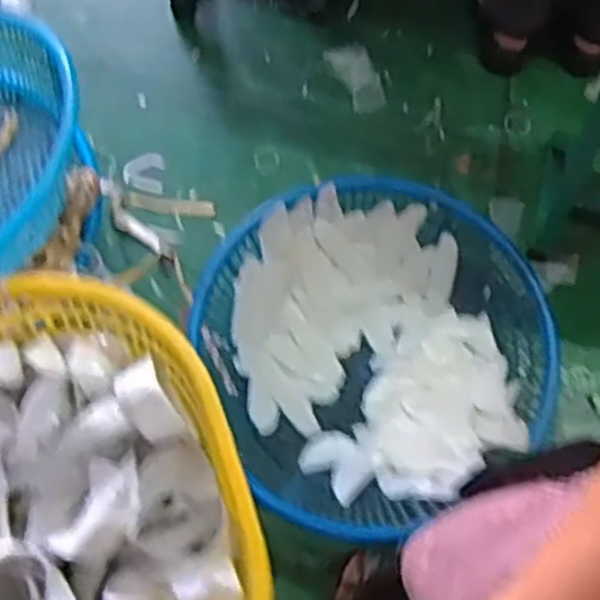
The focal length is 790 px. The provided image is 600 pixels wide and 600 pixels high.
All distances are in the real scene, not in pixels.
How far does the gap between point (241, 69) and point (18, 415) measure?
766 millimetres

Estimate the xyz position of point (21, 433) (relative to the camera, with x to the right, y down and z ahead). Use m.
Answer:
(-0.352, 0.168, 1.034)

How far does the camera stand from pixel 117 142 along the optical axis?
4.592ft

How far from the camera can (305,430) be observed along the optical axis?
1238 mm

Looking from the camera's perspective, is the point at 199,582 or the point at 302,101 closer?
the point at 199,582

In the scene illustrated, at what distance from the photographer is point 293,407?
124.7 cm

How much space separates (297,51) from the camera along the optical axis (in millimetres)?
1492

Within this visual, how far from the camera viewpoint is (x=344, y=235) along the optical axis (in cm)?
128.0

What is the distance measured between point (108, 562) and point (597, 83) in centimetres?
114.9

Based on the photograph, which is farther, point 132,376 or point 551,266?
point 551,266

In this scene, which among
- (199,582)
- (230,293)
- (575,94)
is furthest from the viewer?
(575,94)

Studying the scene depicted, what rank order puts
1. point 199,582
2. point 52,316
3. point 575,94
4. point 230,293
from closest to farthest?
point 199,582
point 52,316
point 230,293
point 575,94

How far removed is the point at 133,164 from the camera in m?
1.392

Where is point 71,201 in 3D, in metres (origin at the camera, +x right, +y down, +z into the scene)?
(-0.332, -0.144, 1.163)

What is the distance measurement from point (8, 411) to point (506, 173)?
35.74 inches

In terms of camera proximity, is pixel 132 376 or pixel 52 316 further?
pixel 52 316

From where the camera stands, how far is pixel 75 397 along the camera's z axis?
103.3 centimetres

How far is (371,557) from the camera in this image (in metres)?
1.131

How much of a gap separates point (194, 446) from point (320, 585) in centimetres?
32.6

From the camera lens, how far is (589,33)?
1.370 meters

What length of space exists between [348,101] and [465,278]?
405 millimetres

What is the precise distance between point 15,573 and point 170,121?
785 mm

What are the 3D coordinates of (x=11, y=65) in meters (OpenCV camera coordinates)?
(-0.468, -0.382, 1.293)
